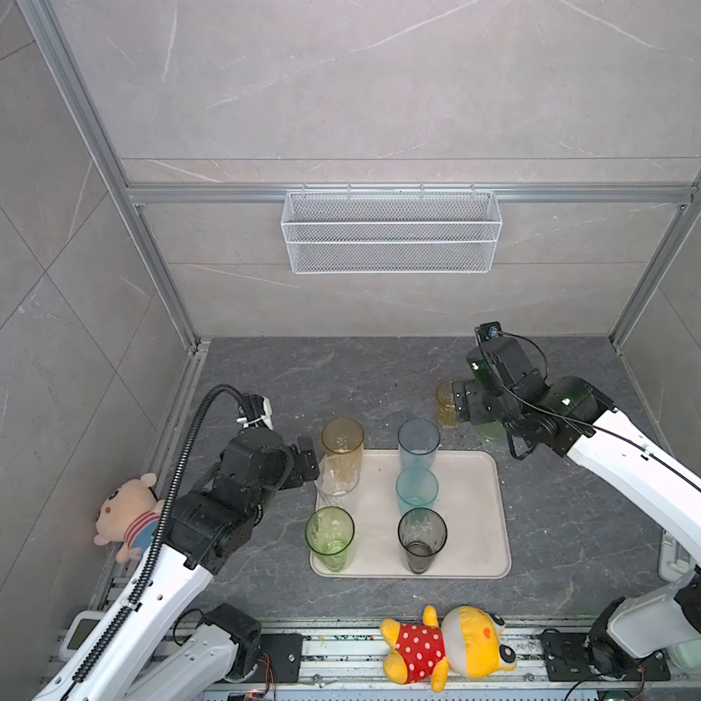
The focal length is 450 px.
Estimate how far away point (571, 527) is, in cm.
90.4
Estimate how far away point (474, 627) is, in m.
0.717
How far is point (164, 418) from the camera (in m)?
1.133
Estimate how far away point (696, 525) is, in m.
0.429
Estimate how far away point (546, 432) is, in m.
0.495
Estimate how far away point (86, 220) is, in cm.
84.5
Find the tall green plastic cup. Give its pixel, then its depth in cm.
(329, 539), 85.2 cm
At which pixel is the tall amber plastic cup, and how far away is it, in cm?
(342, 453), 85.2 cm
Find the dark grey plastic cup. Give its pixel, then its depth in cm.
(423, 532), 71.6 cm
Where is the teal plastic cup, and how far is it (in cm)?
(411, 492), 91.6 cm
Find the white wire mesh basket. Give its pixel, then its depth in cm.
(322, 235), 90.6 cm
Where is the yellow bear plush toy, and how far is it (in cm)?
(470, 642), 69.1 cm
